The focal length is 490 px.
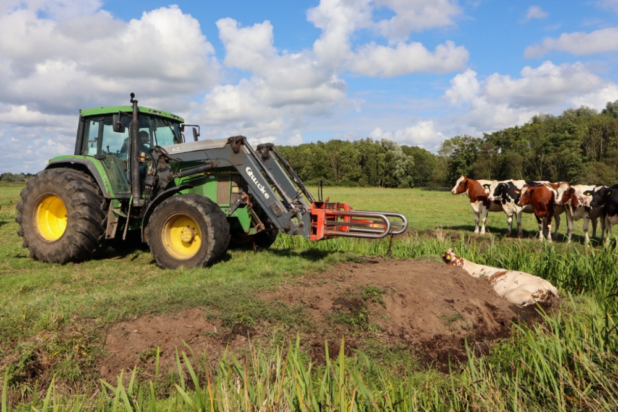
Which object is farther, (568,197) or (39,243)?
(568,197)

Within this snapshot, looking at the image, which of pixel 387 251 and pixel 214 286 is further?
pixel 387 251

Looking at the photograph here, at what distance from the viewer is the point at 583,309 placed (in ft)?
18.3

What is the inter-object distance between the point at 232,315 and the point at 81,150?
5.74m

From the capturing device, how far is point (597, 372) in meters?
3.17

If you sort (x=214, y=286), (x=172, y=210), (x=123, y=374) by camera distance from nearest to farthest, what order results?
(x=123, y=374) → (x=214, y=286) → (x=172, y=210)

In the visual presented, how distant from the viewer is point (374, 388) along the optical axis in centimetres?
284

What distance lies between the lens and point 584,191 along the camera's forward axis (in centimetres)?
1259

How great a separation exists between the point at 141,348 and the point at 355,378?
2341 millimetres

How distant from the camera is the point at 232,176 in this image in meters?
8.41

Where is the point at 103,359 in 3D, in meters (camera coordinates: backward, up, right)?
(-4.18, -1.32, -1.77)

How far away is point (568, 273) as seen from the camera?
273 inches

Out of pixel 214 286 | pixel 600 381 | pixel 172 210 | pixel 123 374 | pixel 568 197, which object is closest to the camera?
pixel 600 381

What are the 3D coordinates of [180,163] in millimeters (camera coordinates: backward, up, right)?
(-8703, 764, -2298)

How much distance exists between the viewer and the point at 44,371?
13.3 ft

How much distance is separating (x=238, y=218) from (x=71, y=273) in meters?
2.70

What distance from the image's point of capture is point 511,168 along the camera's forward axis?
46750mm

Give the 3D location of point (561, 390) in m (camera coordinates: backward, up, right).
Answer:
(-2.93, -1.11, 1.52)

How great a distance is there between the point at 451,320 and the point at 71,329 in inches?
148

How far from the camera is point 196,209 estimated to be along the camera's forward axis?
293 inches

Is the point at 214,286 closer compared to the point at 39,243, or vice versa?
the point at 214,286

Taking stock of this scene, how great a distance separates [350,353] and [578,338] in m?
1.89

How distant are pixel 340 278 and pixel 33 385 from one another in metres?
3.55
